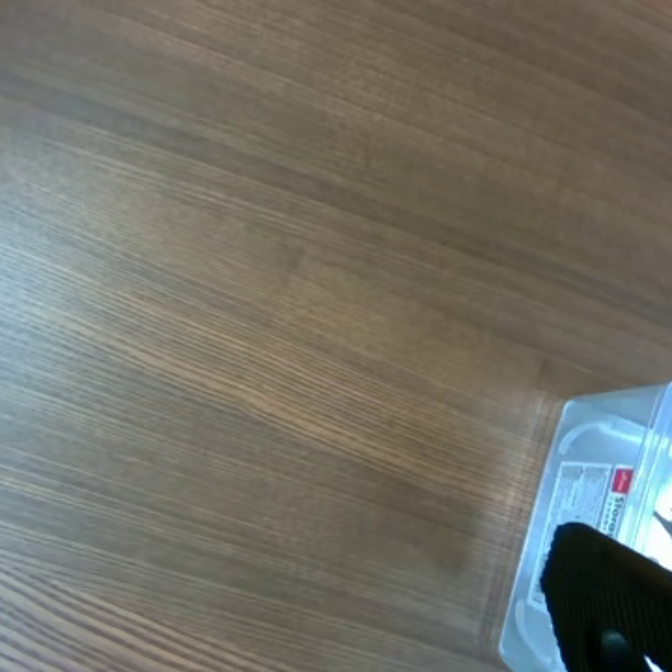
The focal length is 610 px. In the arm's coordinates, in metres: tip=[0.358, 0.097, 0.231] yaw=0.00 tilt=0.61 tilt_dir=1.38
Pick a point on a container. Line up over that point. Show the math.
Container: at (639, 437)
Spot straight below the gripper: (204, 459)
Error right in the picture ~ 0.200 m
Error up in the picture ~ 0.015 m
Picture right, in the arm's axes = (cos(yaw), sin(yaw)) = (cos(0.00), sin(0.00)) = (1.000, 0.000)
Picture up, in the arm's axes = (-sin(yaw), cos(yaw)) = (0.000, 1.000)
Move = error right * picture right + error up * picture up = 0.200 * (1.000, 0.000) + 0.015 * (0.000, 1.000) = (0.200, 0.015) m
New position = tip + move = (0.358, 0.097) + (0.200, 0.015) = (0.558, 0.112) m
Length of the move = sqrt(0.200**2 + 0.015**2) = 0.201 m
Lined up before moving (within 0.02 m)? 0.201 >= 0.02, so no
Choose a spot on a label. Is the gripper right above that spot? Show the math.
Label: at (592, 484)
Spot straight below the gripper: (204, 459)
Error right in the picture ~ 0.194 m
Error up in the picture ~ -0.009 m
Picture right, in the arm's axes = (cos(yaw), sin(yaw)) = (cos(0.00), sin(0.00)) = (1.000, 0.000)
Picture up, in the arm's axes = (-sin(yaw), cos(yaw)) = (0.000, 1.000)
Move = error right * picture right + error up * picture up = 0.194 * (1.000, 0.000) + (-0.009) * (0.000, 1.000) = (0.194, -0.009) m
New position = tip + move = (0.358, 0.097) + (0.194, -0.009) = (0.552, 0.088) m
Length of the move = sqrt(0.194**2 + (-0.009)**2) = 0.194 m
Lined up (within 0.02 m)? 0.194 >= 0.02, so no
